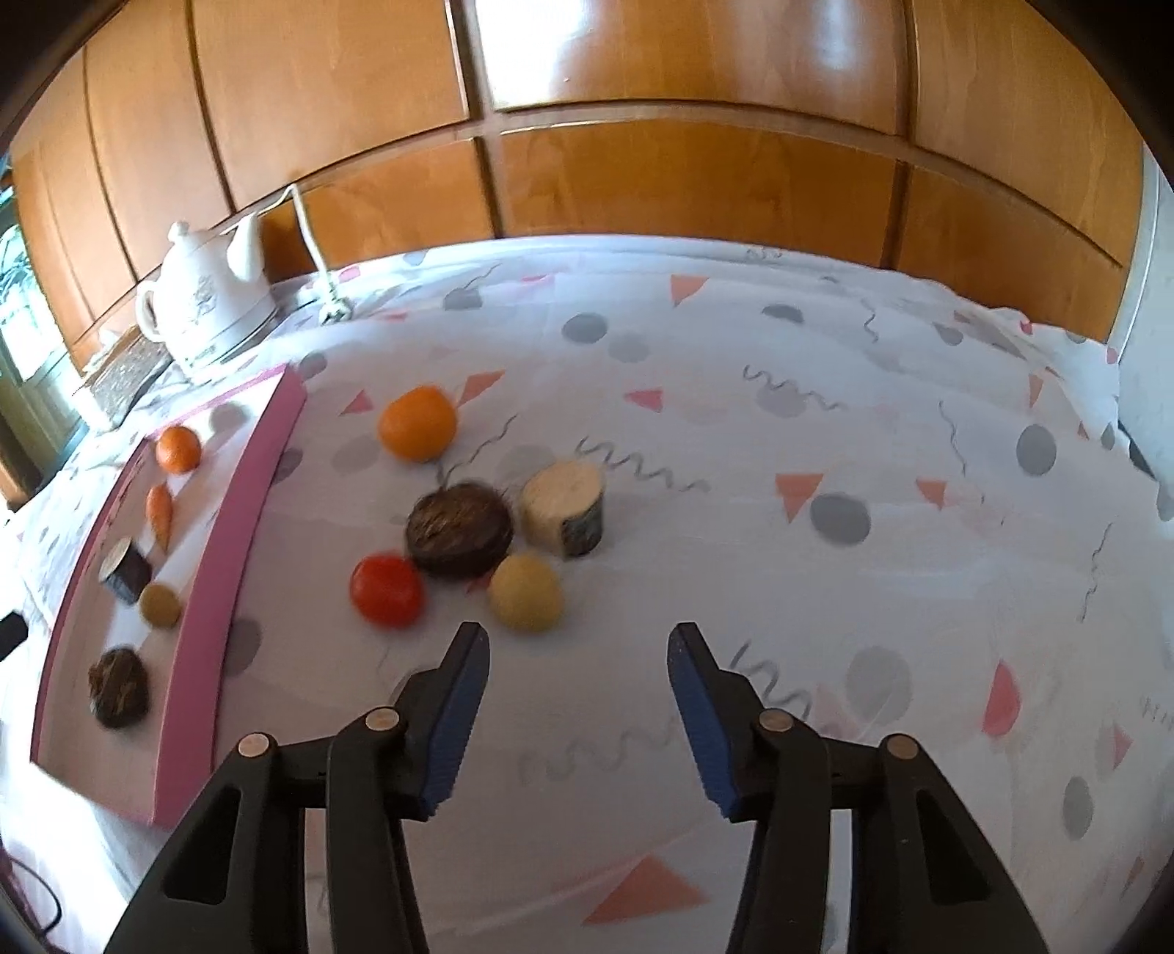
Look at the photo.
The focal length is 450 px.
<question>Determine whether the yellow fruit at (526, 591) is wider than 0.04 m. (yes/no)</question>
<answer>no</answer>
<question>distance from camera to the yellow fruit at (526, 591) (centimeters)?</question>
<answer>approximately 15.2 cm</answer>
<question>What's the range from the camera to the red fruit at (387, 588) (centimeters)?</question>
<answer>approximately 15.4 cm</answer>
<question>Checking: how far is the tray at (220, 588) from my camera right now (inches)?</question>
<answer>approximately 6.3 in</answer>
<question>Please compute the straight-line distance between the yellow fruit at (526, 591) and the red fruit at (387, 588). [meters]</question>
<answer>approximately 0.052 m</answer>
